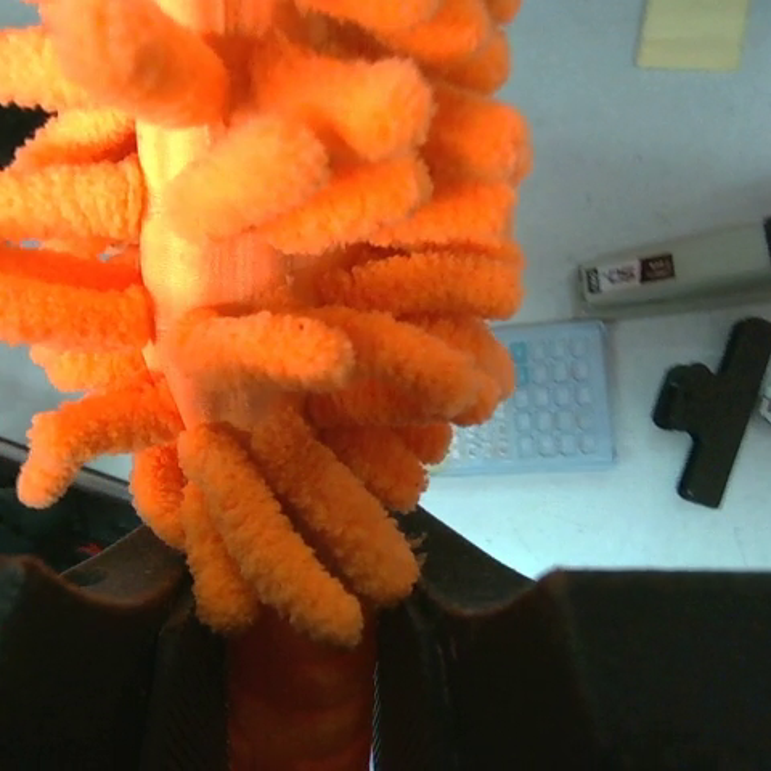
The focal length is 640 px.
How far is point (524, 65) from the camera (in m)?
0.381
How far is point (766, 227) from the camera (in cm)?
29.2
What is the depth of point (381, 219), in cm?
6.6
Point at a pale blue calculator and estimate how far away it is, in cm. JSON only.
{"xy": [540, 403], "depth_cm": 34.5}
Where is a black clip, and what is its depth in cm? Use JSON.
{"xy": [717, 410], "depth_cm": 32.5}
